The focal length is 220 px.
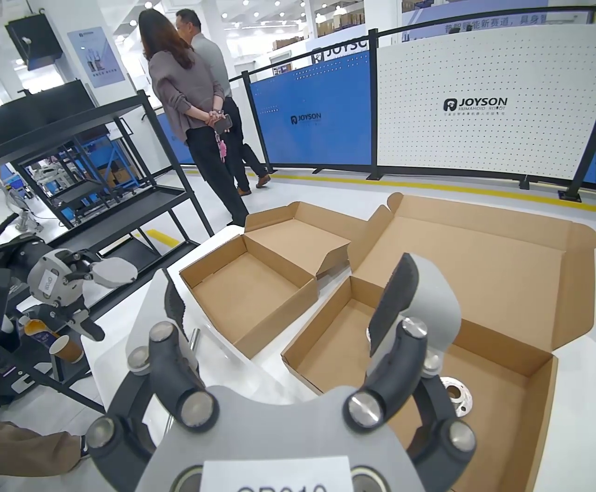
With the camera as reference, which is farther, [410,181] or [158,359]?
[410,181]

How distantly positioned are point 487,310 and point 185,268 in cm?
63.8

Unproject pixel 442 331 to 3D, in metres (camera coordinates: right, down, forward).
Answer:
(0.055, 0.032, 0.077)

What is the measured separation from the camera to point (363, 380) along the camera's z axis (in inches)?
13.81

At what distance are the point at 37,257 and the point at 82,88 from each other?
3.086 m

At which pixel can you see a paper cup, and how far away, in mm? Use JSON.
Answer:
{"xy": [65, 348], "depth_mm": 661}

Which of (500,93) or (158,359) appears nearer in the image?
(158,359)

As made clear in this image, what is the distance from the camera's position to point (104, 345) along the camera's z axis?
1.703ft

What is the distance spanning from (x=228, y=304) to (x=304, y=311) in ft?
0.609

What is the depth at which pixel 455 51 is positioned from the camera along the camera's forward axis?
134.5 cm

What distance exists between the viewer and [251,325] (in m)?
0.484

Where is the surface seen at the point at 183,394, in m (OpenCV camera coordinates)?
(-0.030, 0.043, 0.063)

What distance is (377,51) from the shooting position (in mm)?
1601

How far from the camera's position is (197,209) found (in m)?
0.924

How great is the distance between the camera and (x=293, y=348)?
365 millimetres

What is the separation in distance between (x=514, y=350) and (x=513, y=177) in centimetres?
192.8

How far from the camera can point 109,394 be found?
1.379 feet

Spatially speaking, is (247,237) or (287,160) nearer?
(247,237)
